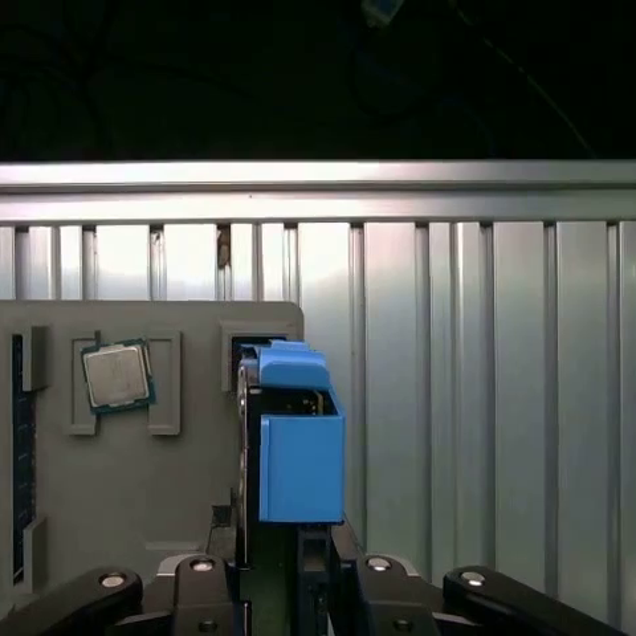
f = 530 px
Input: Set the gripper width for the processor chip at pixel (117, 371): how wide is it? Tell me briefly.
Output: I'd estimate 0.035 m.
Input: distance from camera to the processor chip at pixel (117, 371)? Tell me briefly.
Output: The processor chip at pixel (117, 371) sits about 0.291 m away.
